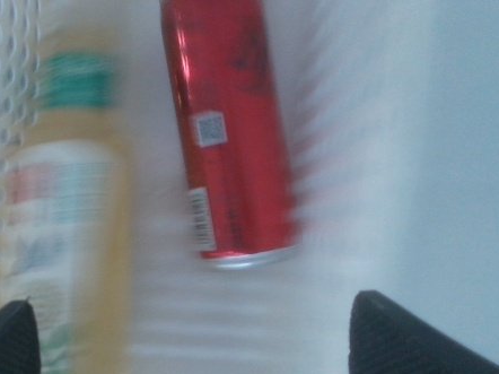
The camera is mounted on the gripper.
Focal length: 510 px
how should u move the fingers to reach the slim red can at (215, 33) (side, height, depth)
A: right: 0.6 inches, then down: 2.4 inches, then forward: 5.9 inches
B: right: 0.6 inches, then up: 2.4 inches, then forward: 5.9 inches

B

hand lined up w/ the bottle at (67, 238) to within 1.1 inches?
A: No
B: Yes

A

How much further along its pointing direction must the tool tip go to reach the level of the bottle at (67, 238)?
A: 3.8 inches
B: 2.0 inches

A

